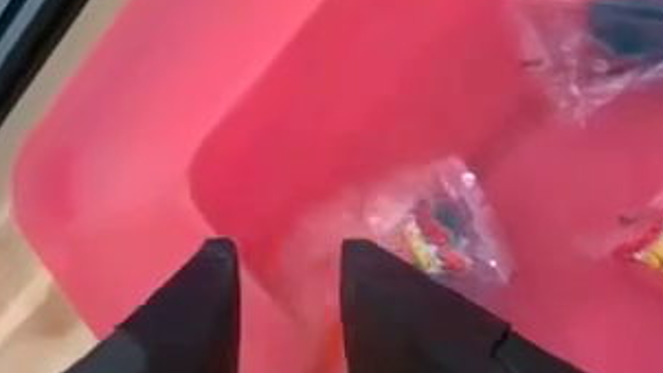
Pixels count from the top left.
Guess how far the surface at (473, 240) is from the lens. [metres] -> About 0.197 metres.
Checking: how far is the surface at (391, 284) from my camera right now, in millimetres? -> 91 millimetres from the camera.
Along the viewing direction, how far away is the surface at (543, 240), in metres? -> Somewhere near 0.196 metres.
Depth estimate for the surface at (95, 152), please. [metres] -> Roughly 0.234 metres from the viewpoint.
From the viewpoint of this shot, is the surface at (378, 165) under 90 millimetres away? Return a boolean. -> false
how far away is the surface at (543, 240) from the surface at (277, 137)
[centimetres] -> Close to 8.0 centimetres.
